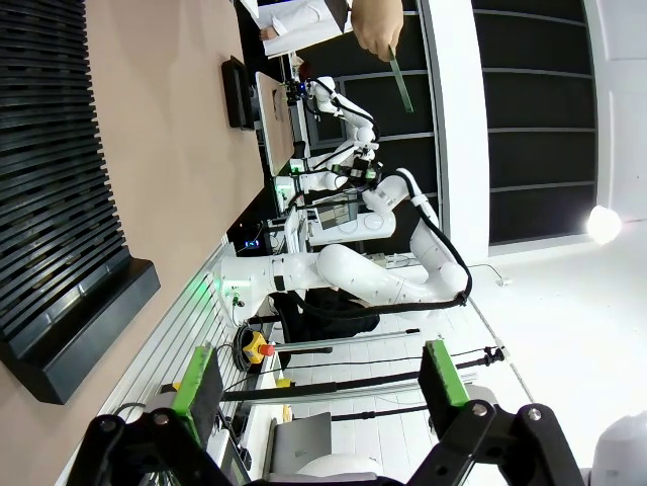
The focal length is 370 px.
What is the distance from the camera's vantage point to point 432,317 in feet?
13.64

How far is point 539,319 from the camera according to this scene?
11.969ft

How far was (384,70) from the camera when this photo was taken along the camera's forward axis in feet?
14.70

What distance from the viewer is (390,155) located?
16.231 feet

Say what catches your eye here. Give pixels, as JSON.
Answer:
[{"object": "PCB", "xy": [401, 82]}]

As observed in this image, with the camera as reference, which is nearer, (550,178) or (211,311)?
(211,311)

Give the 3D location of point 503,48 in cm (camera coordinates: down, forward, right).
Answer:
(-280.0, 414.6, 253.2)

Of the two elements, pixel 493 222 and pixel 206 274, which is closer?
pixel 206 274

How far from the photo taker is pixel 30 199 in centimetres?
19.7

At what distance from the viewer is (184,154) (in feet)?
1.79

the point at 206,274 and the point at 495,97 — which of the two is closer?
the point at 206,274

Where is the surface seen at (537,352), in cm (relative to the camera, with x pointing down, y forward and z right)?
(105.7, 317.4, 217.6)

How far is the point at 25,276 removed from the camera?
0.609 feet

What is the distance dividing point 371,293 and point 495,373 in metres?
2.84

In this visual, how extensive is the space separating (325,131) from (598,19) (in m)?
4.69

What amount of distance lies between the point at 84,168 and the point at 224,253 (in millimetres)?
806

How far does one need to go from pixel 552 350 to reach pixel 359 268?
3281 mm

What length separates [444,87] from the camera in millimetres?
4288
